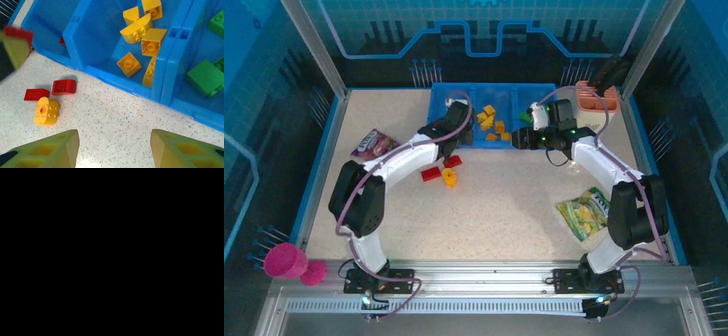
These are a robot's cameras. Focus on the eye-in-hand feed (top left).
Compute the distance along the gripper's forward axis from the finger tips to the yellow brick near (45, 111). 17.1 centimetres
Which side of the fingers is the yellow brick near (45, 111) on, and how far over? 14.6 centimetres left
